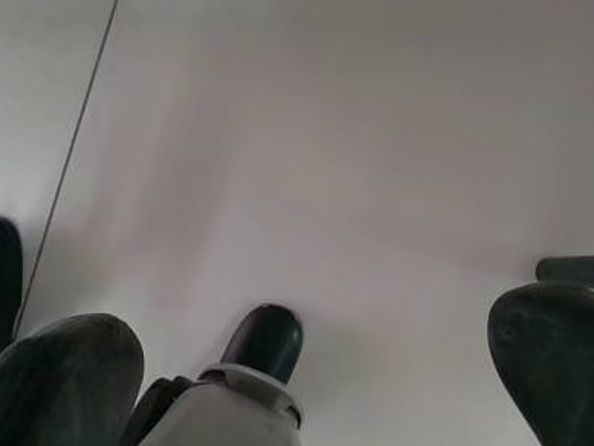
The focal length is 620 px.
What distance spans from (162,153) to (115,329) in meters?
0.55

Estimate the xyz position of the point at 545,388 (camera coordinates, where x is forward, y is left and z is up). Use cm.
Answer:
(8.8, -3.5, -2.4)

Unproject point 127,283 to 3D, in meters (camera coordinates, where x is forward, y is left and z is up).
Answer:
(0.609, 0.173, -0.061)

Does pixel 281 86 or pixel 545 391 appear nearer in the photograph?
pixel 545 391

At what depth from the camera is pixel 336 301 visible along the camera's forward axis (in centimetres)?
61.6

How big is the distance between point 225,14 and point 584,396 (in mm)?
620

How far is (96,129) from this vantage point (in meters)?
0.63

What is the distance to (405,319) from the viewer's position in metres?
0.62

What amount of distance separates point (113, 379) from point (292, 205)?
0.54 meters

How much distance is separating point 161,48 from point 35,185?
19.2 centimetres

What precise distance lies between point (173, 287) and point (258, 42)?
0.27 metres

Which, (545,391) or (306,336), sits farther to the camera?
(306,336)

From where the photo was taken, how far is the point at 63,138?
0.62 m

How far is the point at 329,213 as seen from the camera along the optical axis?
0.63m

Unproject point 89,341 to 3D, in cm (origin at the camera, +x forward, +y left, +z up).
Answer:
(8.3, 2.9, -1.6)

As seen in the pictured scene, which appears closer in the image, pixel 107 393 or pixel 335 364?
pixel 107 393

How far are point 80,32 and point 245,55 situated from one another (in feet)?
0.57

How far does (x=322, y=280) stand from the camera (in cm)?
61.9

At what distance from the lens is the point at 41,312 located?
0.61 m

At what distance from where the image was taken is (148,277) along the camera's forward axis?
0.61 meters

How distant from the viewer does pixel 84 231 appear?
2.015ft
